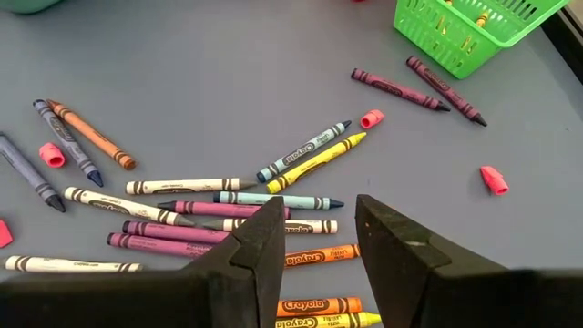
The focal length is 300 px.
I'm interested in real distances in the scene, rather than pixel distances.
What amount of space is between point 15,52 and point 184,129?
0.545ft

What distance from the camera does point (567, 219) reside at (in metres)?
0.227

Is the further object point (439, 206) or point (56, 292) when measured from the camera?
point (439, 206)

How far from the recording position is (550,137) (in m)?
0.259

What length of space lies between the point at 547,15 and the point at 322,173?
0.228 metres

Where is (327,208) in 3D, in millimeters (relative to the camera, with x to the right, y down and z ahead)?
(26, 32, 212)

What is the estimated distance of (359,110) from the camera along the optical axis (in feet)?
0.834

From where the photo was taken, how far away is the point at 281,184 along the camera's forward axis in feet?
0.701

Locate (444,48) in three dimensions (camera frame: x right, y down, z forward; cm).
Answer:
(13.9, -10.3, 26.5)

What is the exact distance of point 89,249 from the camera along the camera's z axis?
0.189 meters

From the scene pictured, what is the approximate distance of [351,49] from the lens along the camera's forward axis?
28.5 centimetres

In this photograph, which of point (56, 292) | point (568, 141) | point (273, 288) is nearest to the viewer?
point (56, 292)

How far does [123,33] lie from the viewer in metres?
0.270

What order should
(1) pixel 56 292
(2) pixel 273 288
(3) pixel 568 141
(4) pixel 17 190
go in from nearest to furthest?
(1) pixel 56 292, (2) pixel 273 288, (4) pixel 17 190, (3) pixel 568 141

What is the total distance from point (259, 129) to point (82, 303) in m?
0.207

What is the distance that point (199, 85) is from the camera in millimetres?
252

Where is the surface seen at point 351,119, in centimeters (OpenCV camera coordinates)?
(5.1, -3.7, 25.0)

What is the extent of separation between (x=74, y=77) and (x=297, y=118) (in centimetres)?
18.9

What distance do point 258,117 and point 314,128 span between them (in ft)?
0.154

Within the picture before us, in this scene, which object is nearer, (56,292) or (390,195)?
(56,292)

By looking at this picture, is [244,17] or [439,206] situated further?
[244,17]

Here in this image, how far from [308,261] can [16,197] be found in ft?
0.662

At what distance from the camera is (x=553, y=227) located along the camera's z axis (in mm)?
223
